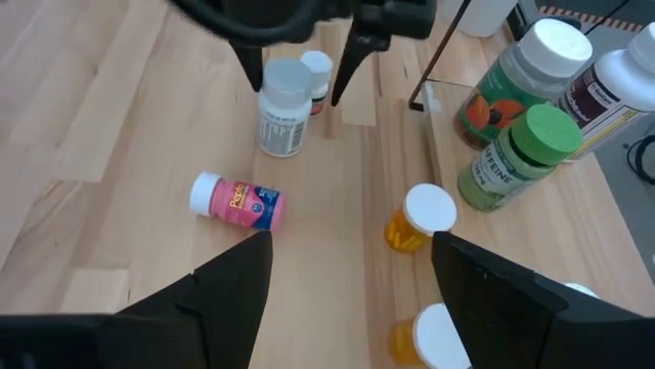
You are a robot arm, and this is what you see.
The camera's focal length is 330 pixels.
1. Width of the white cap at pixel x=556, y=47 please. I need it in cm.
5.0 centimetres
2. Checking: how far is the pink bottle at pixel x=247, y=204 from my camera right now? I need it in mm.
279 millimetres
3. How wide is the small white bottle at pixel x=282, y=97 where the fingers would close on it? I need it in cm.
4.6 centimetres
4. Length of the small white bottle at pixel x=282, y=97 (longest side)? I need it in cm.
9.7 centimetres
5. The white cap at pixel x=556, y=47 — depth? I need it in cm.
25.2 centimetres
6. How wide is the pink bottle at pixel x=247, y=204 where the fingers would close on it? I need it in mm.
36 millimetres
